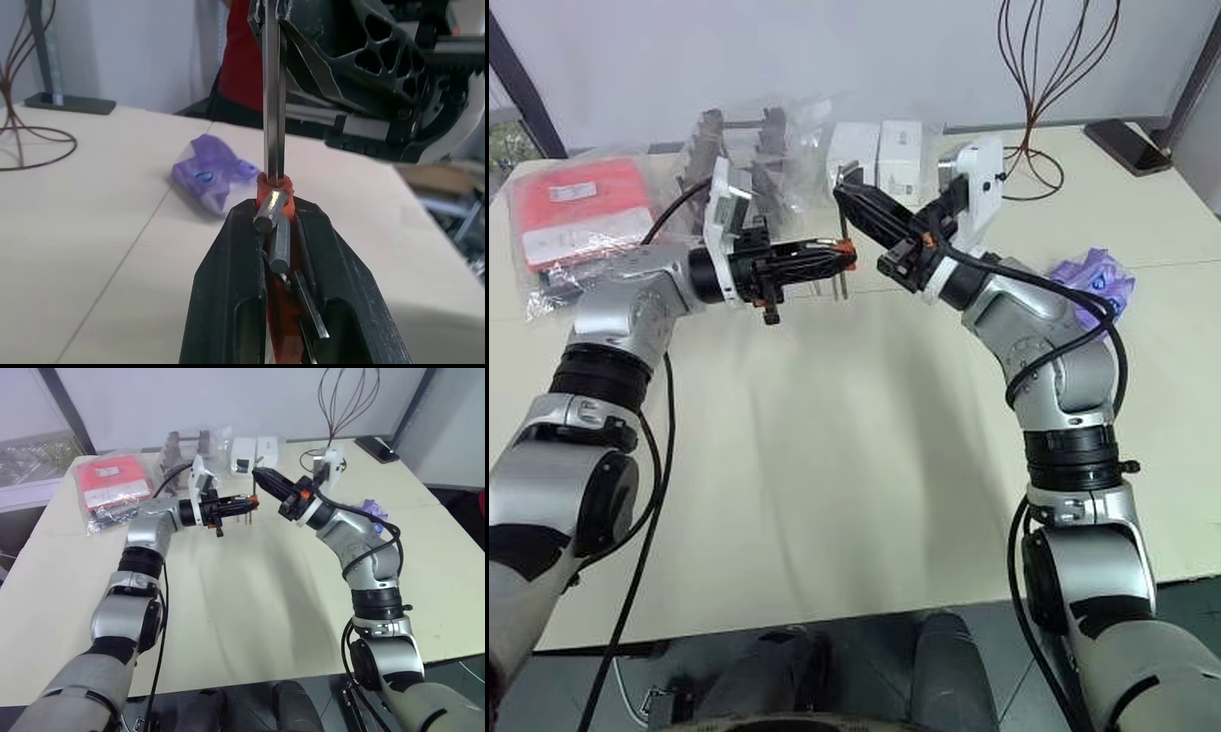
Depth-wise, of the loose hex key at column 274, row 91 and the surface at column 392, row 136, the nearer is the loose hex key at column 274, row 91.
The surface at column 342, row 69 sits 7 centimetres from the camera.
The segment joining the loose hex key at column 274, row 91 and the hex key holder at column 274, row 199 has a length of 3 centimetres.
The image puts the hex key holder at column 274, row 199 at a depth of 8 centimetres.
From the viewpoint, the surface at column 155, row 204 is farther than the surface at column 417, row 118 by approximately 26 centimetres.
